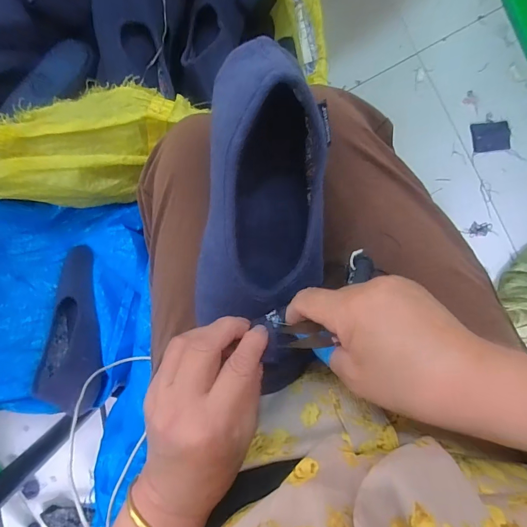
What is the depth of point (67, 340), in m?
0.51
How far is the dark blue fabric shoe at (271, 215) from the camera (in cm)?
26.1
